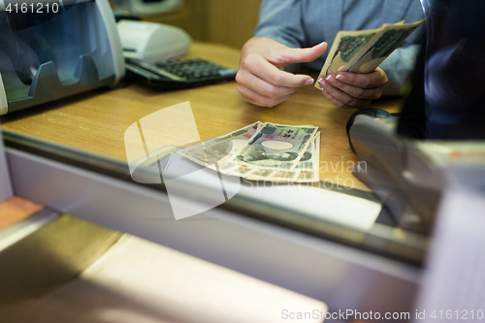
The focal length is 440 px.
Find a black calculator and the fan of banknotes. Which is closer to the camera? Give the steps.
Black calculator: pixel (179, 73), depth ≈ 85.7 cm
Fan of banknotes: pixel (263, 152), depth ≈ 53.7 cm
Compare the depths: 53.7 < 85.7
Answer: fan of banknotes
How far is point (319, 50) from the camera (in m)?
0.549
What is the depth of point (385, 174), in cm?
45.8
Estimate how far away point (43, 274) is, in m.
0.743
